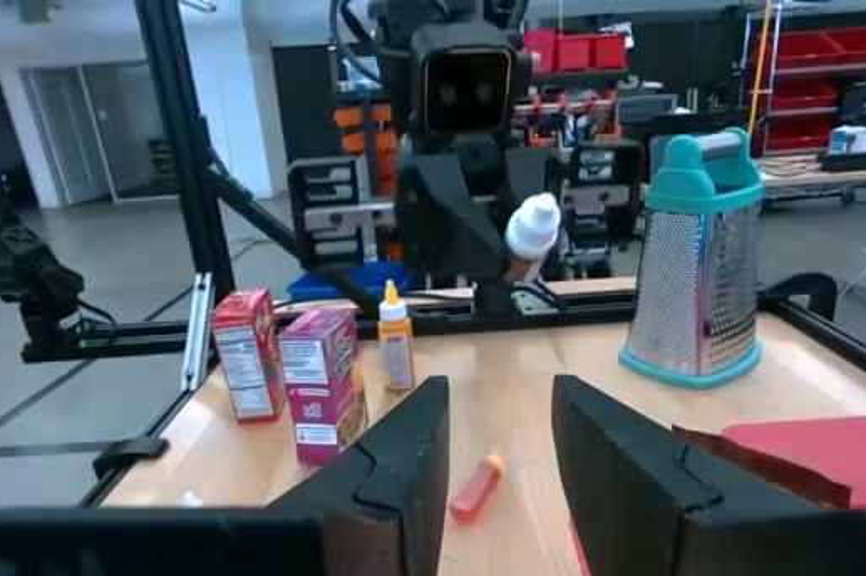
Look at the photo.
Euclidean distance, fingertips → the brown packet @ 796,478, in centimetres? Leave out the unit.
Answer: 20.9
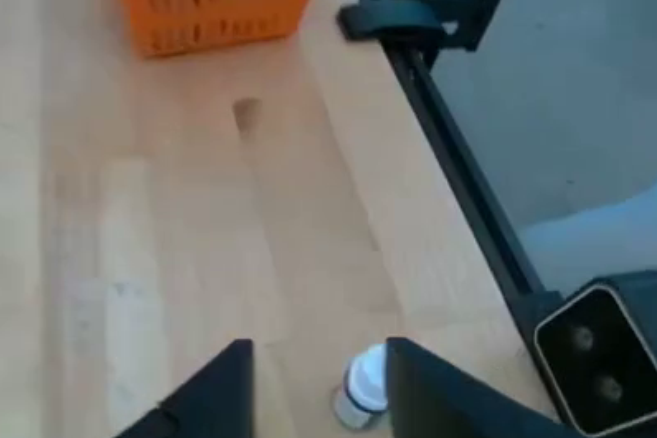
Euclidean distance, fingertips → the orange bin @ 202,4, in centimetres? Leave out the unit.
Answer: 21.2
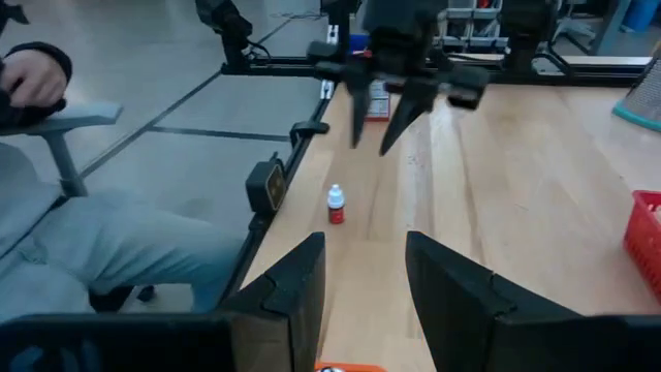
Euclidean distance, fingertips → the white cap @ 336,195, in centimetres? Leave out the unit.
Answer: 25.3
